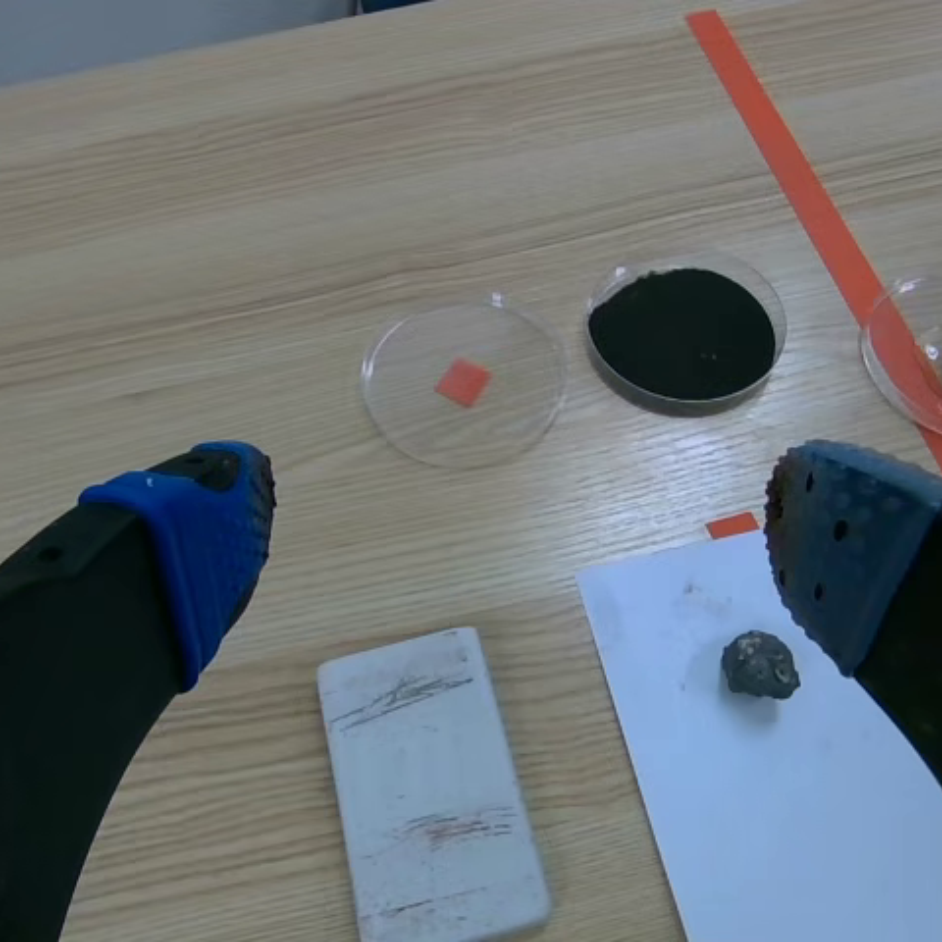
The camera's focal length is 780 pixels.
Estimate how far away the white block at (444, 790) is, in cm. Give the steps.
Actual size ≈ 6.1 cm
Opposite edges: (339, 817), (514, 773)
Size in the image = √((514 − 339)² + (817 − 773)²) = 180 px
Distance = focal length × actual size / size in the image = 780 × 6.1 / 180 = 26.4 cm
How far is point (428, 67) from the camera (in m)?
0.456
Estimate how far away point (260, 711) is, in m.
0.289
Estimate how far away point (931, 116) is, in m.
0.407
